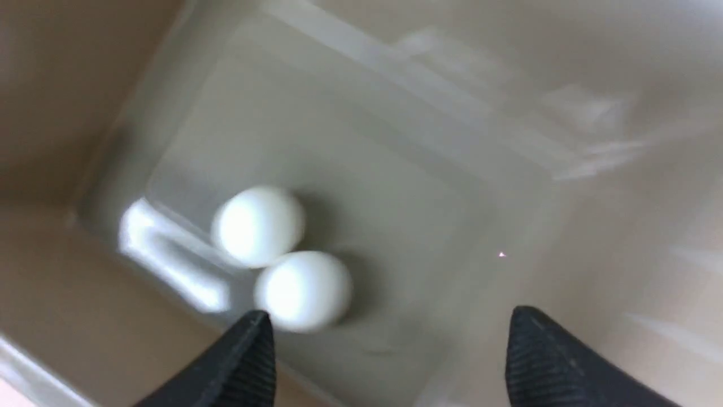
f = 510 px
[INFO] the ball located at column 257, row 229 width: 1.7 in.
